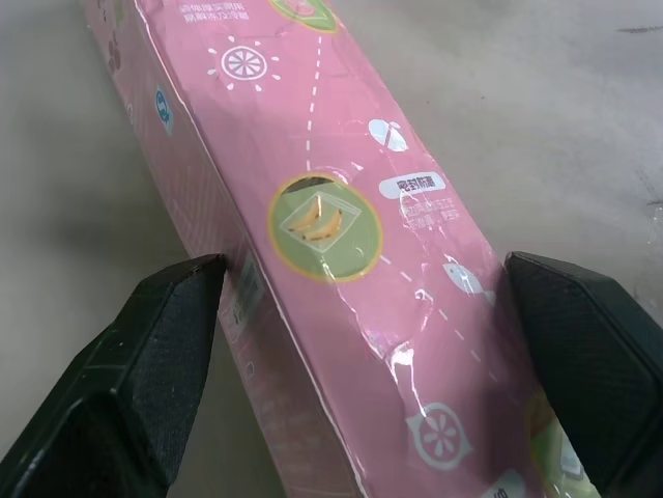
**Question:** What's the distance to the spot at pixel (108, 339) from the camera position? Answer in a sentence.
**Answer:** The camera is separated from the spot at pixel (108, 339) by 6.2 centimeters.

**Question:** dist the spot at pixel (400, 397) to the spot at pixel (156, 32)? Answer in a sentence.
**Answer:** The vector from the spot at pixel (400, 397) to the spot at pixel (156, 32) has a length of 10.0 centimeters.

**Question:** The spot at pixel (384, 163) or the spot at pixel (400, 397): which one is nearer the camera? Answer in a sentence.
**Answer:** Of the spot at pixel (384, 163) and the spot at pixel (400, 397), nearest the camera position is the spot at pixel (400, 397).

**Question:** How far off is the spot at pixel (586, 98) from whoever took this picture? Answer in a sentence.
**Answer:** Looking through the camera, the spot at pixel (586, 98) is about 16.7 centimeters away.

**Question:** Estimate the camera's range to the spot at pixel (568, 448). Answer in a sentence.
**Answer:** In this image, the depth of the spot at pixel (568, 448) is roughly 8.0 centimeters.

**Question:** Distance of the spot at pixel (108, 339) relative to the spot at pixel (384, 163)? Answer in a sentence.
**Answer:** The straight-line distance between the spot at pixel (384, 163) and the spot at pixel (108, 339) is 7.0 centimeters.

**Question:** For this image, determine the depth of the spot at pixel (156, 32). Answer in a sentence.
**Answer:** The estimated depth of the spot at pixel (156, 32) from the camera is 9.8 centimeters.

